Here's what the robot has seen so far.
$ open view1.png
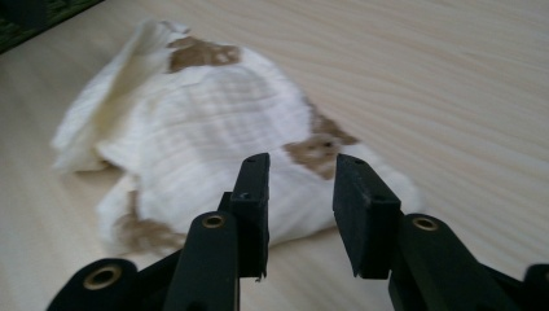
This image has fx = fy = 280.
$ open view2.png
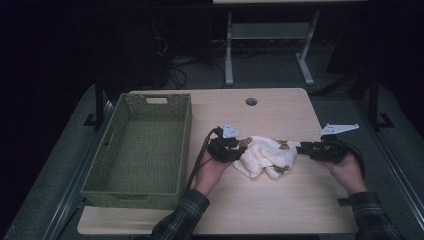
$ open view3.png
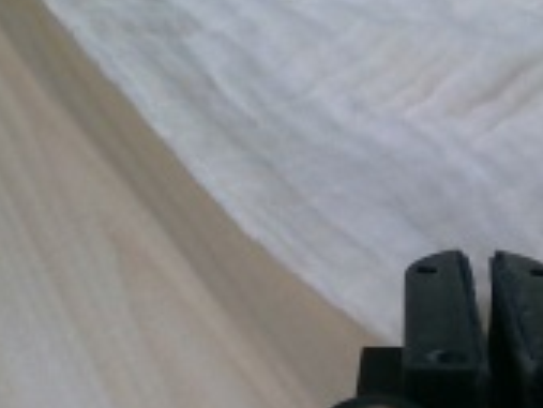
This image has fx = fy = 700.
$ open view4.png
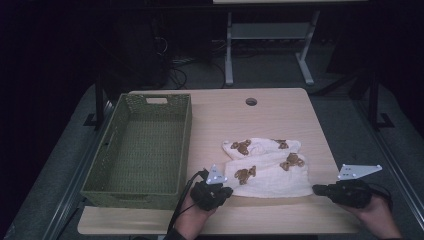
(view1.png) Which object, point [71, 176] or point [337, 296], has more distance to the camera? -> Probably point [71, 176].
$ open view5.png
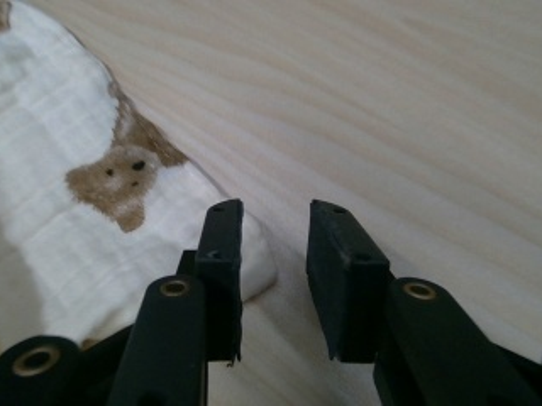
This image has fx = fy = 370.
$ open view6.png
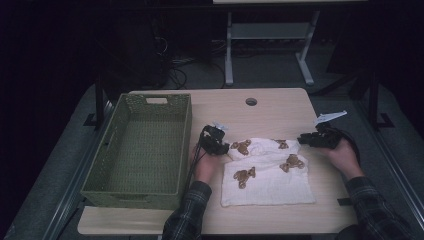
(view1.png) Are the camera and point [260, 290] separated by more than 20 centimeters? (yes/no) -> No.
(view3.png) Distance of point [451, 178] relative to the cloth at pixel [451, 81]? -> Around 2.8 centimeters.
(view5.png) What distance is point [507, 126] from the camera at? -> I'd estimate 15.0 centimeters.
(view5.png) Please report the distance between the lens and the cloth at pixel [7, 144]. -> Roughly 14.6 centimeters from the viewpoint.
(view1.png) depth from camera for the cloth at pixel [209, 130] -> Roughly 17.7 centimeters from the viewpoint.
